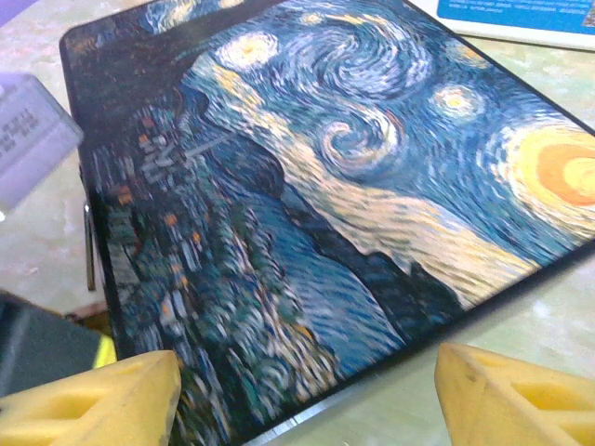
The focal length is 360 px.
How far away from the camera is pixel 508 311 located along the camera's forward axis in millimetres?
182

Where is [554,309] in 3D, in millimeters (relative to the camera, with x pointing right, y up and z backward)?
(128, -43, -180)

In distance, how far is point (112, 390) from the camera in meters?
0.070

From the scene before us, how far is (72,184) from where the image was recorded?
0.268m

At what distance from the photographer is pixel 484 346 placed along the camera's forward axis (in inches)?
6.89

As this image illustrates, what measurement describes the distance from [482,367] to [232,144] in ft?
0.373

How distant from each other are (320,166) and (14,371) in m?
0.116

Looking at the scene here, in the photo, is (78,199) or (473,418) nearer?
(473,418)

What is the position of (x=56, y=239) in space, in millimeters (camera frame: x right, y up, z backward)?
(-166, -11, -243)

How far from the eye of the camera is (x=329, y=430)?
0.165 meters

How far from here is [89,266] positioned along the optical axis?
22.9 cm

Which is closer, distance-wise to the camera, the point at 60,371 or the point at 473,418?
the point at 473,418

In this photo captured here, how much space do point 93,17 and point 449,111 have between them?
0.434 meters

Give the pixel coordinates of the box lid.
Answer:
(353, 186)

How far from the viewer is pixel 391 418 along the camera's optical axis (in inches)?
6.47

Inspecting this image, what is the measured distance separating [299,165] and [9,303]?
10.5cm

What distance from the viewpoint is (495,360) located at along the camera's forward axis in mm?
80

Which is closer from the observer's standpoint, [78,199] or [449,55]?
[449,55]
